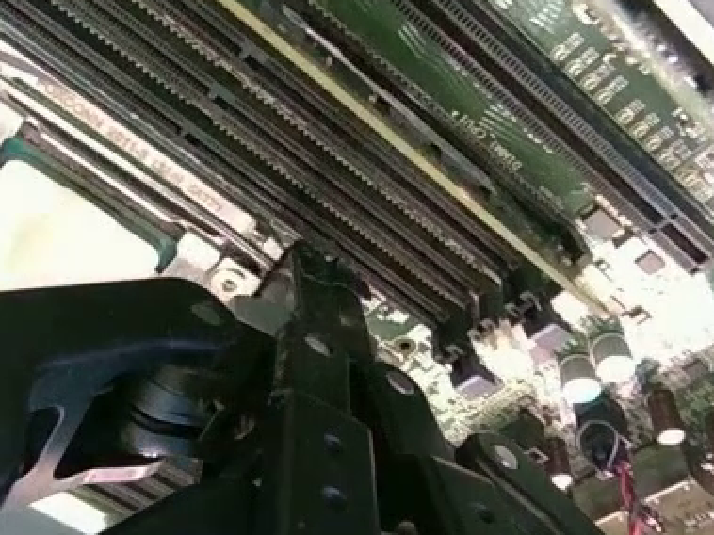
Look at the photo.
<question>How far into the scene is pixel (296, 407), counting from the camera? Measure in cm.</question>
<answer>9.3</answer>
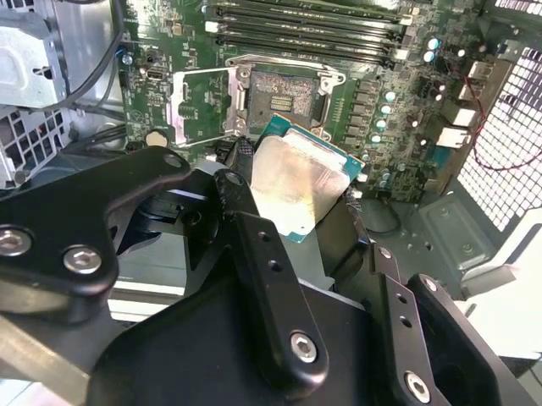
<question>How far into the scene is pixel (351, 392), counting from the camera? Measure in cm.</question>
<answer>6.6</answer>
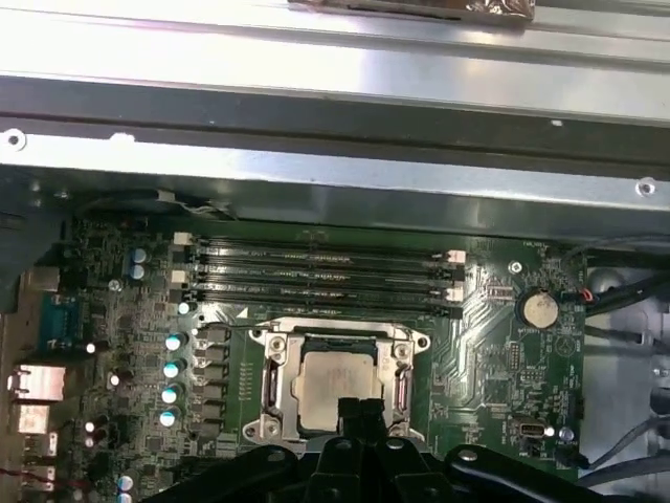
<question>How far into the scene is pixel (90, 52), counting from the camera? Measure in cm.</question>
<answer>26.2</answer>
